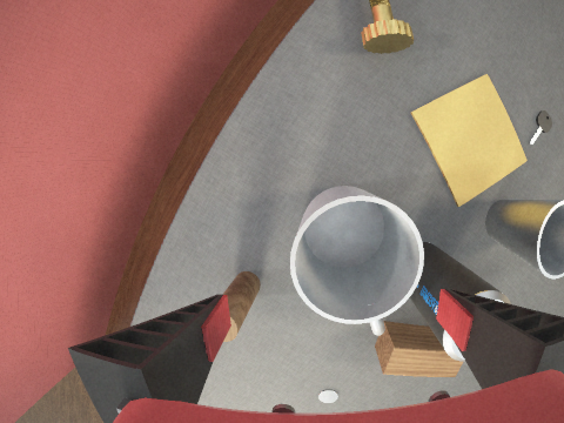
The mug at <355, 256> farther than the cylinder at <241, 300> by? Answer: 3.8 cm
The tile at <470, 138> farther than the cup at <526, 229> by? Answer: 6.5 cm
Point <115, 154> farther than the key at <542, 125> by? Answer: 40.1 cm
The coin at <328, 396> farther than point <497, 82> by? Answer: 7.6 cm
